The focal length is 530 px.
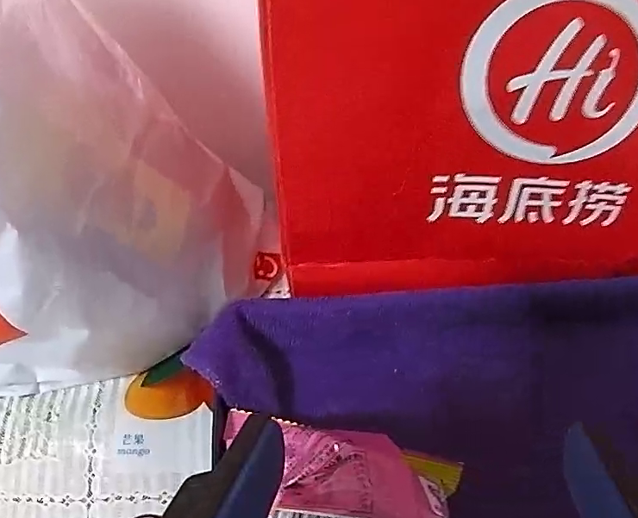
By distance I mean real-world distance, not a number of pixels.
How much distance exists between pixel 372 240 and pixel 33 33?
0.566 feet

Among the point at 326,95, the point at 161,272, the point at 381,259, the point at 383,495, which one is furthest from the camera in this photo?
the point at 381,259

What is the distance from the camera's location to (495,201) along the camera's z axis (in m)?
0.227

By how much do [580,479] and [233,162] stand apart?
0.939ft

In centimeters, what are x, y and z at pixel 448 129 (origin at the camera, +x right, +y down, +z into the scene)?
(5.0, -5.1, 20.0)

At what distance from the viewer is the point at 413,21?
16.6cm

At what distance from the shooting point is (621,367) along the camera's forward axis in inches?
10.13

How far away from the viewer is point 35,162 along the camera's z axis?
0.162 meters

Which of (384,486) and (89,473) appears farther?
(89,473)

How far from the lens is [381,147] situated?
0.207 metres

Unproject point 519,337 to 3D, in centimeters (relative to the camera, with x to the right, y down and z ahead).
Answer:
(10.8, 4.3, 27.1)

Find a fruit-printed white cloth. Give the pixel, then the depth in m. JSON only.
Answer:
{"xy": [30, 465], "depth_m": 0.236}

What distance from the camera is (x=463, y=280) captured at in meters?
0.262

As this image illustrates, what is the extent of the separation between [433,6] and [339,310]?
0.489 ft

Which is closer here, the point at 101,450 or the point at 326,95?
the point at 326,95

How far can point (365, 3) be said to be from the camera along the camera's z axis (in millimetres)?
160

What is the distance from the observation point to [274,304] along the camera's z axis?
0.257 metres

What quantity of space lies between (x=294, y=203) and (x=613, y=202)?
15.0 cm
